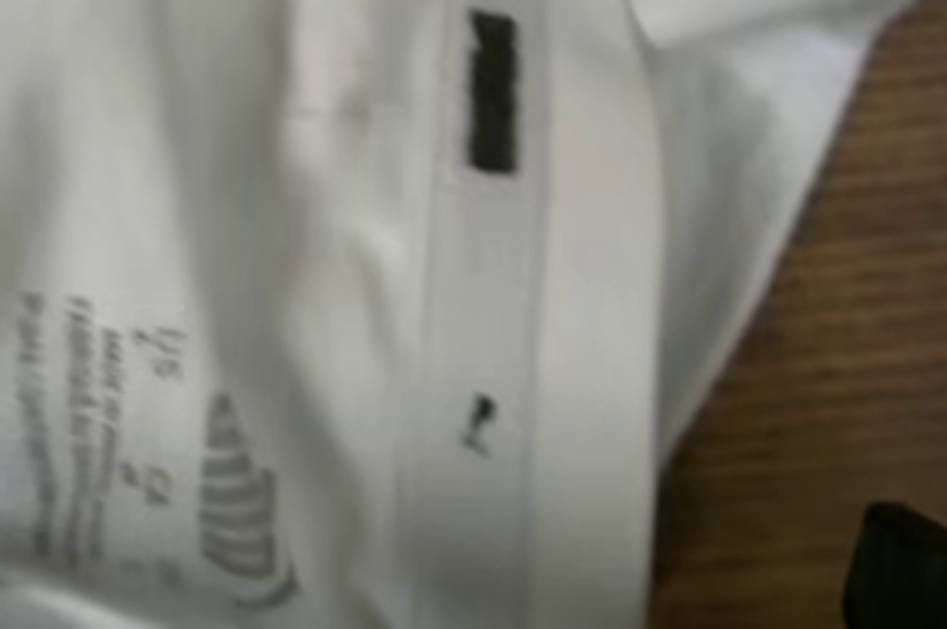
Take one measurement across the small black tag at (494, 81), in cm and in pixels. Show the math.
True size: about 1.7 cm
Edge pixels: (494, 13), (494, 173)
Apparent size = 173 - 13 = 160 px
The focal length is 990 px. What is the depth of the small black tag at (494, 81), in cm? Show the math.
Depth = focal length * true size / apparent size = 990 * 1.7 / 160 = 10.5 cm
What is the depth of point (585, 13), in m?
0.105
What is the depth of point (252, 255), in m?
0.109
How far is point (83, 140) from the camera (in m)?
0.107
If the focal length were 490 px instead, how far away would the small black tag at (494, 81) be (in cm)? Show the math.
Depth = focal length * true size / apparent size = 490 * 1.7 / 160 = 5.2 cm
